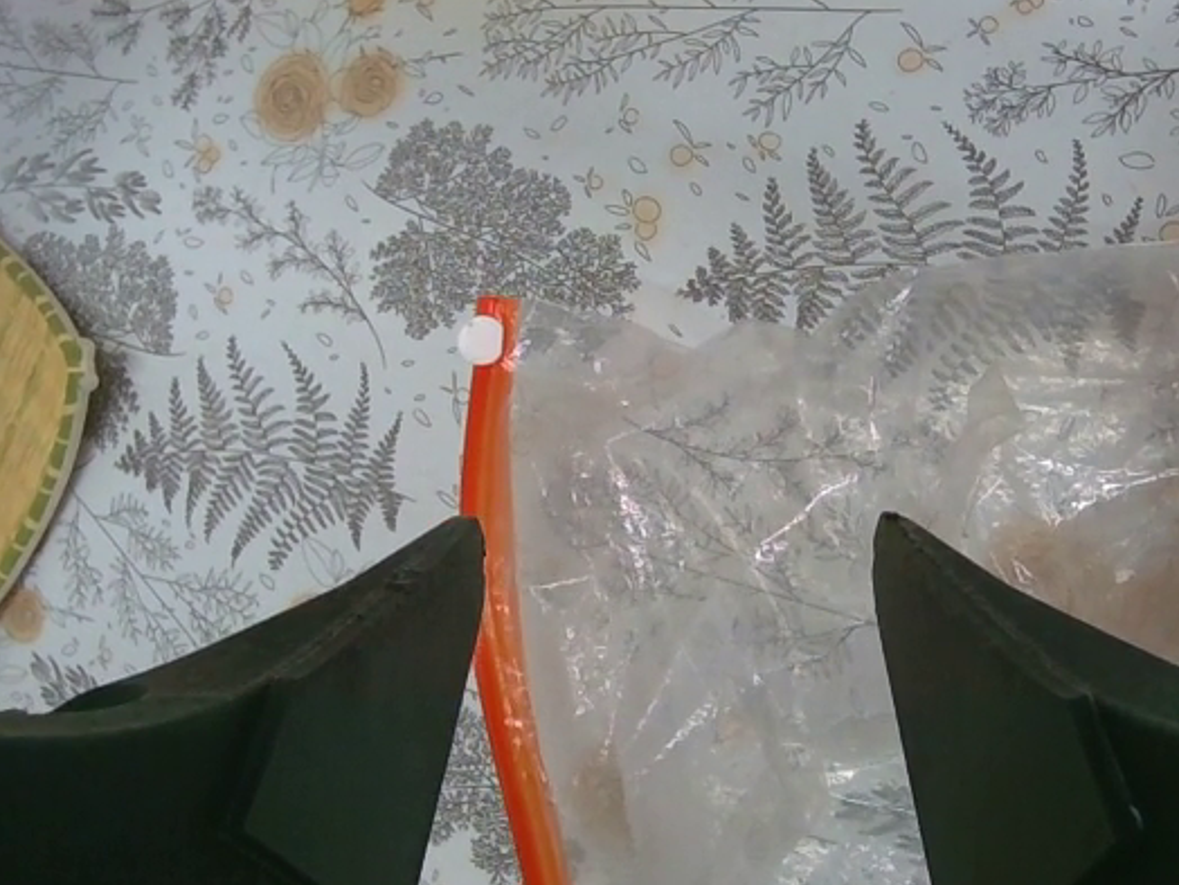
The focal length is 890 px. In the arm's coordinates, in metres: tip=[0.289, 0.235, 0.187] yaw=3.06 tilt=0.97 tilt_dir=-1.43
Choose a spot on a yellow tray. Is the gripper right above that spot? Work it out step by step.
Yellow tray: at (25, 356)
Where the gripper would land: (833, 504)
Gap right in the image ≈ -0.381 m
Gap up in the image ≈ 0.066 m
Image right, in the arm's axes = (cos(yaw), sin(yaw)) = (cos(3.06), sin(3.06)) = (-0.997, 0.082)
Image up, in the arm's axes = (-sin(yaw), cos(yaw)) = (-0.082, -0.997)
Move = gap right × image right + gap up × image up = -0.381 × (-0.997, 0.082) + 0.066 × (-0.082, -0.997) = (0.374, -0.097) m
New position = tip + move = (0.289, 0.235) + (0.374, -0.097) = (0.663, 0.138) m
Distance to move = √(0.374² + (-0.097)²) = 0.386 m
Lined up (within 0.02 m)? 0.386 ≥ 0.02, so no
